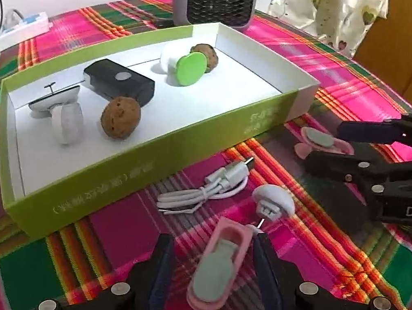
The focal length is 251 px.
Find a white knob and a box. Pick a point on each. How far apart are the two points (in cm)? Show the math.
White knob: at (274, 203), depth ≈ 12.8 cm
Box: at (147, 160), depth ≈ 12.8 cm
Gap across the image ≈ 7.0 cm
Depth gap = 12.8 − 12.8 = 0.0 cm
Distance = √(gap across the image² + depth gap²) = √(7.0² + 0.0²) = 7.0 cm
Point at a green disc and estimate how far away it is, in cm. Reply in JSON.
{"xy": [192, 69], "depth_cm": 20.6}
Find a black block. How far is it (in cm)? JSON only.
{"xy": [118, 82], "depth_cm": 17.3}
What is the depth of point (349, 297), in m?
0.12
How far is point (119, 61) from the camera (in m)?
0.21
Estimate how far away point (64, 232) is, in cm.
12.0
